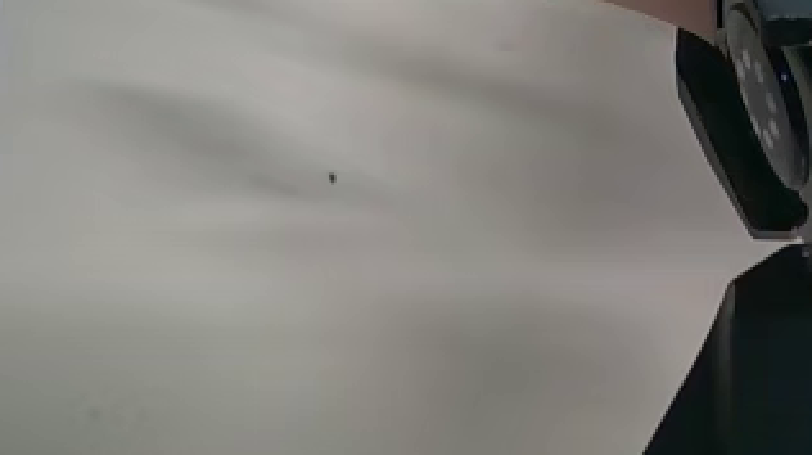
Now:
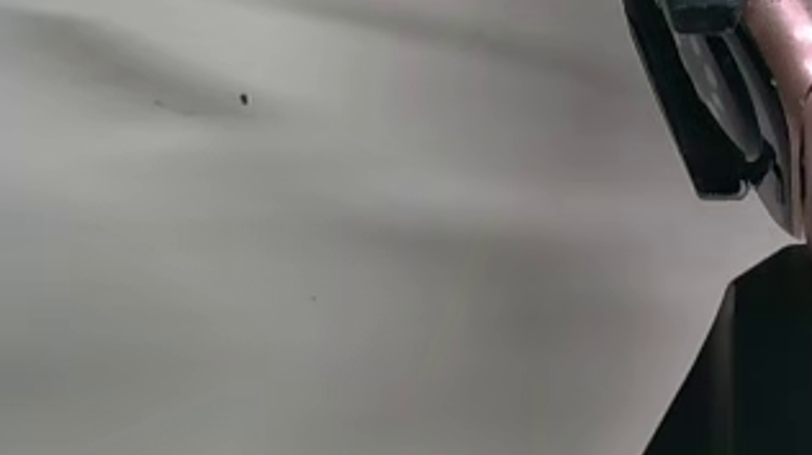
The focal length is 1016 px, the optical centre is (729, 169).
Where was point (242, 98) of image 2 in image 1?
[330, 177]
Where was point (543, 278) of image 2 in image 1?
[595, 337]
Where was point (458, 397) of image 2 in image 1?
[524, 441]
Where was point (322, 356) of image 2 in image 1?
[406, 403]
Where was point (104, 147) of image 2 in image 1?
[214, 216]
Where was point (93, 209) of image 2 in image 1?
[207, 270]
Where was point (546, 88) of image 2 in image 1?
[591, 167]
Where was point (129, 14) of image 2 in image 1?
[232, 99]
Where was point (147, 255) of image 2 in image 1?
[254, 312]
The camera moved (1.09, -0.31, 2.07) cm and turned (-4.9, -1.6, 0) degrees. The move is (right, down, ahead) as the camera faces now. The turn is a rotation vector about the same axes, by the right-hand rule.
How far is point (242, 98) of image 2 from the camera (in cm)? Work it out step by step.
In image 1: (330, 177)
Lens distortion: small
With the camera's turn undone = (330, 177) rotated by (4.9, 1.6, 0) degrees = (361, 90)
Shift in x = 361 - 242 = 119 px
Pixels from centre = 361 - 729 = -368 px
Depth = (focal length * move right - pixels from centre * move ahead) / shift = (1016 * 1.09 - (-368) * 2.07) / 119 = (1107.44 - (-761.76)) / 119 = 1869.2 / 119 = 15.7 cm
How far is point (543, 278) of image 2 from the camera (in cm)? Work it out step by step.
In image 1: (595, 337)
Lens distortion: small
With the camera's turn undone = (595, 337) rotated by (4.9, 1.6, 0) degrees = (625, 248)
Shift in x = 625 - 543 = 82 px
Pixels from centre = 625 - 729 = -104 px
Depth = (focal length * move right - pixels from centre * move ahead) / shift = (1016 * 1.09 - (-104) * 2.07) / 82 = (1107.44 - (-215.28)) / 82 = 1322.72 / 82 = 16.1 cm
